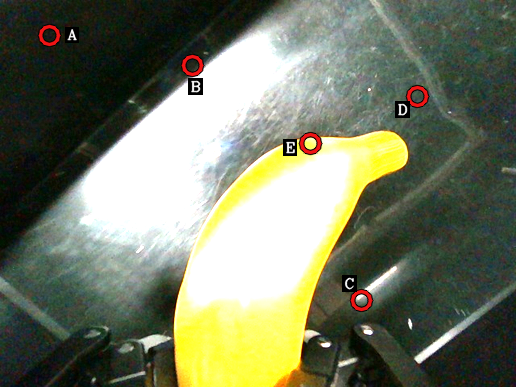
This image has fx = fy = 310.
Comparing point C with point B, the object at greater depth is point C.
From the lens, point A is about 8.8 centimeters away.
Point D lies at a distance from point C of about 11.5 centimeters.
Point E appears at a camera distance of 11.8 centimeters.
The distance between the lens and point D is 15.8 centimeters.
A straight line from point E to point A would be 8.8 centimeters long.
